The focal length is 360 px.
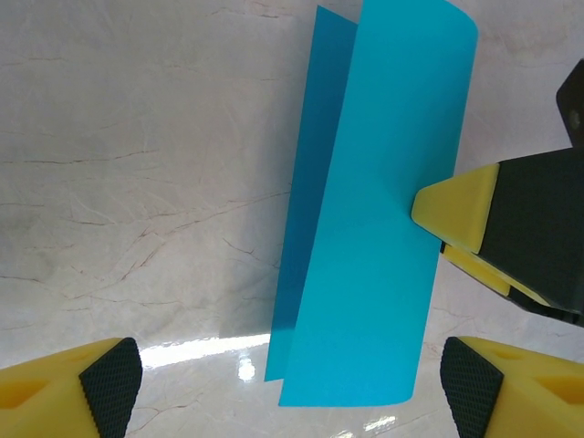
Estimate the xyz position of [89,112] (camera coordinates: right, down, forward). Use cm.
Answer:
(-7.1, -3.9, 12.9)

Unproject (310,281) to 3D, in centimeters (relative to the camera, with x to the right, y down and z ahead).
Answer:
(1.0, 2.6, 15.2)

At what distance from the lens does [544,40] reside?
284 mm

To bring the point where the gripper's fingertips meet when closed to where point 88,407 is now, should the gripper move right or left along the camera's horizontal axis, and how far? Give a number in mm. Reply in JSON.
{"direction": "left", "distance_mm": 40}

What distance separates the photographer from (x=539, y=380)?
68 mm

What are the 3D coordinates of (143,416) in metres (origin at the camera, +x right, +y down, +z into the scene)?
(-0.062, 0.085, 0.154)

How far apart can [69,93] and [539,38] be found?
0.332m

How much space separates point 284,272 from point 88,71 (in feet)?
0.391

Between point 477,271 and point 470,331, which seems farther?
point 470,331

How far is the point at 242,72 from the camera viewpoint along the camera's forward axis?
0.157 meters

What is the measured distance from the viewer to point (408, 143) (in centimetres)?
16.5

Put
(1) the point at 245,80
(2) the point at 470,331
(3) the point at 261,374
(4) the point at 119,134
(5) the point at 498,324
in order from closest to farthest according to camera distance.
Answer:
1. (4) the point at 119,134
2. (1) the point at 245,80
3. (3) the point at 261,374
4. (2) the point at 470,331
5. (5) the point at 498,324

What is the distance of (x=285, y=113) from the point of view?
0.171m

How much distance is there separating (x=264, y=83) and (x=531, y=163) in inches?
4.42

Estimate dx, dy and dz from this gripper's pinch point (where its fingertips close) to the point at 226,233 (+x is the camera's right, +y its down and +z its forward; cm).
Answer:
(-2.8, -2.9, 7.0)

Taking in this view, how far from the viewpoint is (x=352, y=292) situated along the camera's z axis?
16.2cm

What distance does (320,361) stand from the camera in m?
0.162

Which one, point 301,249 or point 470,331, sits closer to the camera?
point 301,249

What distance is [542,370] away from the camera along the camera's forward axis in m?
0.070

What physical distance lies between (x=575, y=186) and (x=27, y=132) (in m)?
0.186

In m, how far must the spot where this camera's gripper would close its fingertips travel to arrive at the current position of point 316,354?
0.073

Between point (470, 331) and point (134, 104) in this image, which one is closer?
point (134, 104)

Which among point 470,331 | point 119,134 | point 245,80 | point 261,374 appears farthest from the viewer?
point 470,331

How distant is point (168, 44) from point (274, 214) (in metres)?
0.085

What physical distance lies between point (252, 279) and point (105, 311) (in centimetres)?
6.4

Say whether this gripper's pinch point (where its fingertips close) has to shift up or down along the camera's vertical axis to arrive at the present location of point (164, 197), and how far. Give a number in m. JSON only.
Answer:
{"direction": "up", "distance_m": 0.044}

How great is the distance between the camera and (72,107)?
12.6cm
